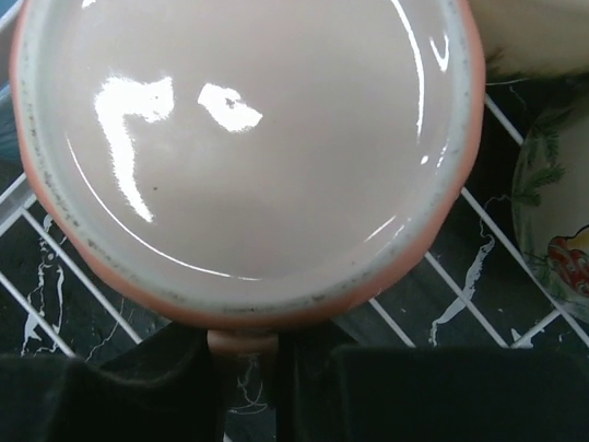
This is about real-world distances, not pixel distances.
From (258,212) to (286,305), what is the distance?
0.051 ft

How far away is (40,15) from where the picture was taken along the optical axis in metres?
0.063

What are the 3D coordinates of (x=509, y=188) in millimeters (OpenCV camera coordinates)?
(101, -15, 204)

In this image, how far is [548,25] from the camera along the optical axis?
3.64 inches

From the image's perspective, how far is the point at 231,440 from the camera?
0.694 feet

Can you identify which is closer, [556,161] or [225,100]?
[225,100]

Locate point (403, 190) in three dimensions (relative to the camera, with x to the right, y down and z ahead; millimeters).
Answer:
(17, -5, 67)

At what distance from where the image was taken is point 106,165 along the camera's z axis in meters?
0.064

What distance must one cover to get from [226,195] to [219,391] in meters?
0.050

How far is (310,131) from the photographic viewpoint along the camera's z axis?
0.211ft

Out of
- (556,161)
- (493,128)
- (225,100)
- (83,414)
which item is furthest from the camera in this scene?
(493,128)

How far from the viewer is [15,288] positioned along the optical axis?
0.684ft

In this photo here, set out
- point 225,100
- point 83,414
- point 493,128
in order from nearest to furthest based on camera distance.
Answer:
point 83,414
point 225,100
point 493,128

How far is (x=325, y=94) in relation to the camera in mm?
64

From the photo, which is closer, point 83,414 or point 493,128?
point 83,414

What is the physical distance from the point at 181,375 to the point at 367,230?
3.5 centimetres

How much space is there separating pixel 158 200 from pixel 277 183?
18 millimetres

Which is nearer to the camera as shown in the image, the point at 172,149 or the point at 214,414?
the point at 172,149

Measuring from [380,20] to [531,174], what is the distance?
0.105 meters

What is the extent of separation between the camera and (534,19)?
0.092 meters

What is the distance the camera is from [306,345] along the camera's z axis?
8.4 cm

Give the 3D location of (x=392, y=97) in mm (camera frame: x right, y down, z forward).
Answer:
(15, -19, 66)
